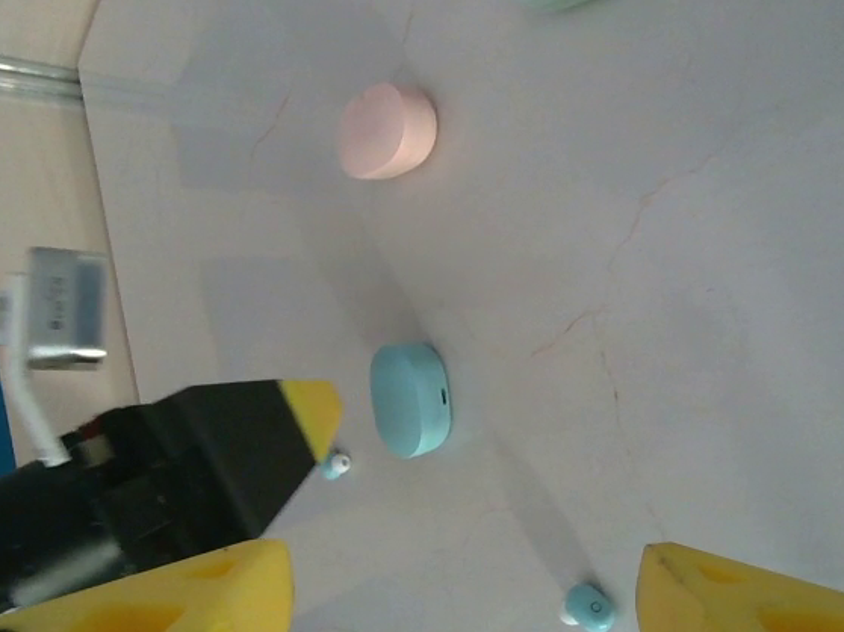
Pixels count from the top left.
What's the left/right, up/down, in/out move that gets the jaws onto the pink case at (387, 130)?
0.04 meters left, then 0.04 meters up, then 0.23 meters forward.
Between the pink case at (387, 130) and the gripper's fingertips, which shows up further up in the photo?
The pink case at (387, 130).
